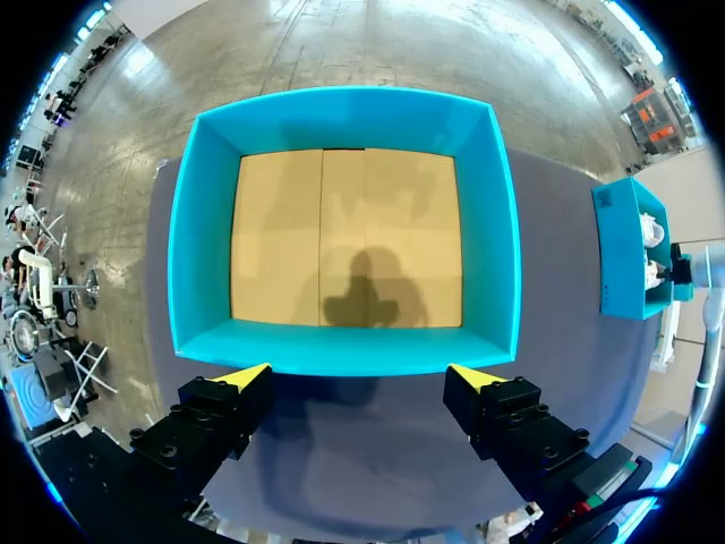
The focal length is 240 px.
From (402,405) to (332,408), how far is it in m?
0.11

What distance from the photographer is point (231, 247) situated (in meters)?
0.34

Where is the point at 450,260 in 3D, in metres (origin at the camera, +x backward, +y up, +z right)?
(-0.339, 0.026, 0.133)

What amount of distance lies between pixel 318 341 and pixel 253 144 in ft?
1.01

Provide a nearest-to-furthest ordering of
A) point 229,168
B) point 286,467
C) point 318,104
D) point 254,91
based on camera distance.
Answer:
1. point 318,104
2. point 229,168
3. point 286,467
4. point 254,91

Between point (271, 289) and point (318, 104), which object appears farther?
point (271, 289)

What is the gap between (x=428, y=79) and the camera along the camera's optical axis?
1076 millimetres

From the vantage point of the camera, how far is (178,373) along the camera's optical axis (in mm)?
339

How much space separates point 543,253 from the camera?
1.132 feet

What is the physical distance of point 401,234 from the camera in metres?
0.34

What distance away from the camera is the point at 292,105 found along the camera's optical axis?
0.23 metres

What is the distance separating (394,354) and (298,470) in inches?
13.73

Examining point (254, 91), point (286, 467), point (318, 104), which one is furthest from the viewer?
point (254, 91)

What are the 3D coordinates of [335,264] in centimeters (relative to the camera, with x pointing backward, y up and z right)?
(-33.8, 1.8, -3.5)

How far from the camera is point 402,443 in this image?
342 mm

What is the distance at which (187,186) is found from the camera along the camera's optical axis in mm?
214

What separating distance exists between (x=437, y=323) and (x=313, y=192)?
0.27 metres

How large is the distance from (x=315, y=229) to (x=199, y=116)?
23.9 cm

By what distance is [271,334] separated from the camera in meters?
0.28

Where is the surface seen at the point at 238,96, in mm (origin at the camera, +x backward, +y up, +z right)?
(-1087, 1190, -804)

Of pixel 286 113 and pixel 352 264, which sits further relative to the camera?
pixel 352 264

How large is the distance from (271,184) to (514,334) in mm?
384

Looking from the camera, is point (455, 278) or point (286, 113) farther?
point (455, 278)
